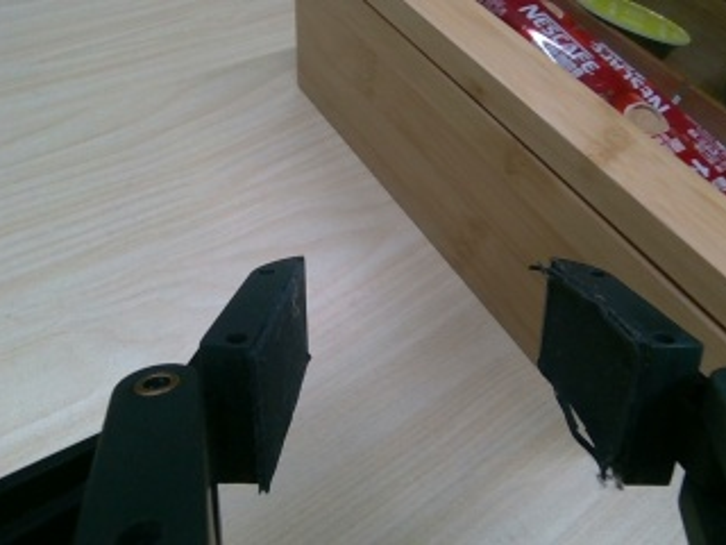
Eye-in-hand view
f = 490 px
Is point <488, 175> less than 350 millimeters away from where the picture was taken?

Yes

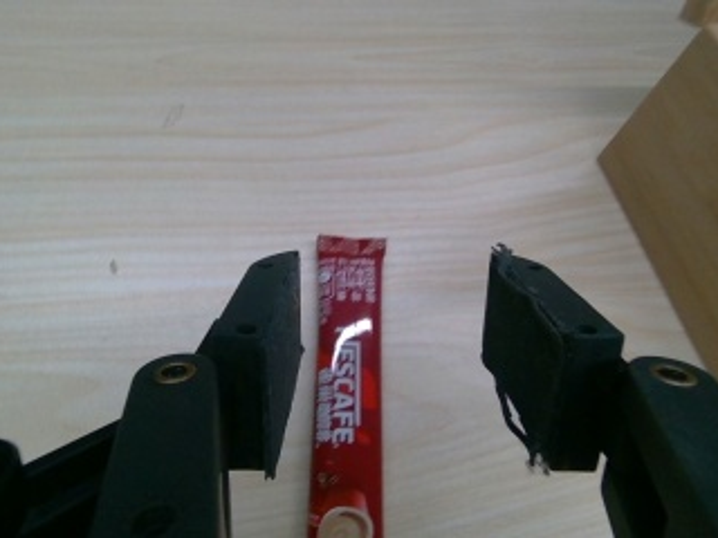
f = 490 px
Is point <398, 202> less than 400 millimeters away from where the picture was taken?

Yes

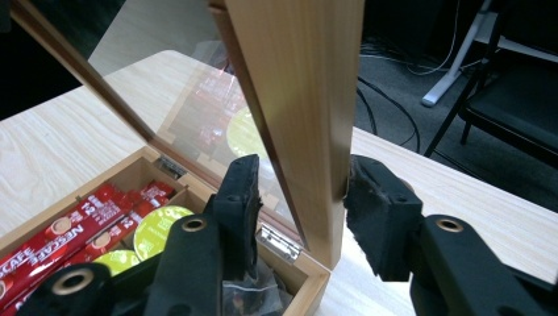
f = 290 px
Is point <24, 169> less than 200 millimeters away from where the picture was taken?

No

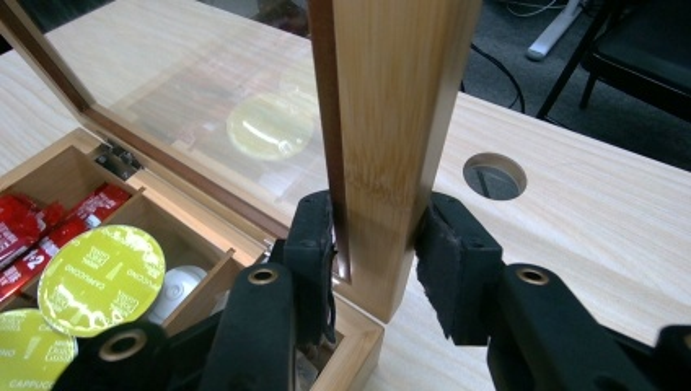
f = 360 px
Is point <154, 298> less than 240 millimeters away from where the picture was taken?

Yes

